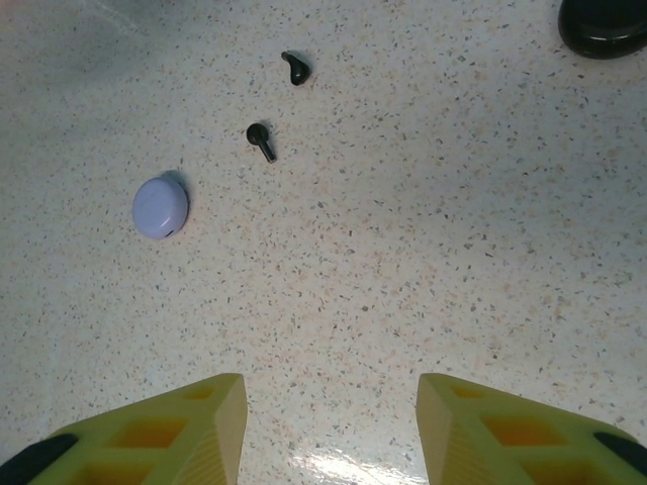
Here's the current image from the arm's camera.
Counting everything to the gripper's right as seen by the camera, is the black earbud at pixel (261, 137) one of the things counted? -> no
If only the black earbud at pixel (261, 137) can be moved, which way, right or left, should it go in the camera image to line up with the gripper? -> right
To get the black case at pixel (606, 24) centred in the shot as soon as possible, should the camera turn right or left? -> right
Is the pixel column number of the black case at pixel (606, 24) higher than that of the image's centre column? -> yes
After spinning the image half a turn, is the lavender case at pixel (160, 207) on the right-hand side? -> yes
